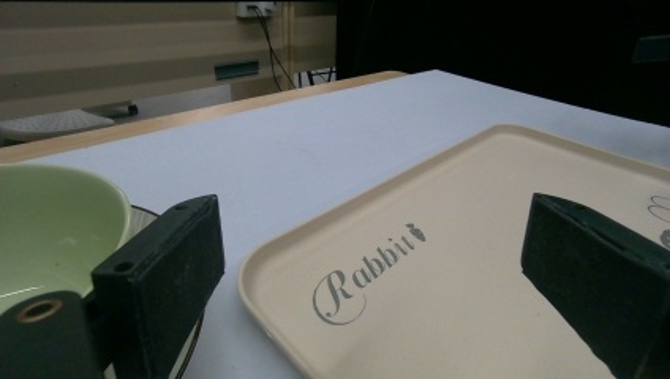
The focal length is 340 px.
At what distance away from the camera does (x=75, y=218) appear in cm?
15.3

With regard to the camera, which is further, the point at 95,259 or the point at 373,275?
the point at 373,275

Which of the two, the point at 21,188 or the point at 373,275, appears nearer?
the point at 21,188

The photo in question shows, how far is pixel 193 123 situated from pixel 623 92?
95.3cm

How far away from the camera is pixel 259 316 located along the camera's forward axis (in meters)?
0.160

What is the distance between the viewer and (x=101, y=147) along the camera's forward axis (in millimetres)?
312

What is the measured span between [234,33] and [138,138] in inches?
46.86

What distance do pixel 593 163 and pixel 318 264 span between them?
321 millimetres

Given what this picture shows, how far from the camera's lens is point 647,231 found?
0.834ft

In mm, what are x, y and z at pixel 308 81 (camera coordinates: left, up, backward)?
(152, 665, -2112)

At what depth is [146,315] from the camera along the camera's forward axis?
6.0 cm

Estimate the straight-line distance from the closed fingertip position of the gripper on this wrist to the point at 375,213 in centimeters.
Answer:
14.1

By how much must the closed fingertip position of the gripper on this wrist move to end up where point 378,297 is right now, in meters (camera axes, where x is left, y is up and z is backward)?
(-0.014, -0.053, -0.074)

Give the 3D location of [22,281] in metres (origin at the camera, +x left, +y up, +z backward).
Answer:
(0.146, -0.044, -0.160)

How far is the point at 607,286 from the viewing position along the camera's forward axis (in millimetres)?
68

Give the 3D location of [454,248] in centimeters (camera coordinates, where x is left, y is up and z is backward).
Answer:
(-7.9, -3.9, -22.4)

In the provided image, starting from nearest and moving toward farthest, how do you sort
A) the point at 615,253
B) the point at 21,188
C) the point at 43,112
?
the point at 615,253 < the point at 21,188 < the point at 43,112

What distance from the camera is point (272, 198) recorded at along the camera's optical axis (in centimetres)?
26.4

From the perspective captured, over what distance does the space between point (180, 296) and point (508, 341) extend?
16.1 cm

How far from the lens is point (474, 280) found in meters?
0.201

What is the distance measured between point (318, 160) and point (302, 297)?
0.163 m

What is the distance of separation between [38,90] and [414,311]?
1.306m

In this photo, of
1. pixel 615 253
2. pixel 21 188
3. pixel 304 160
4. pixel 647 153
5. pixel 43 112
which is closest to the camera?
pixel 615 253

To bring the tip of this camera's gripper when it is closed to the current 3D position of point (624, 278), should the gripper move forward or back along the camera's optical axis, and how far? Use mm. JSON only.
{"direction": "back", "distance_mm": 48}

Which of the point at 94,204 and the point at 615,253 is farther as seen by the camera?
the point at 94,204

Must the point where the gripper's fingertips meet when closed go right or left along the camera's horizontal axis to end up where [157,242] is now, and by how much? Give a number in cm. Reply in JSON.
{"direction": "left", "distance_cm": 4.6}

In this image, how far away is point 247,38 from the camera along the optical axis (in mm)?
1407
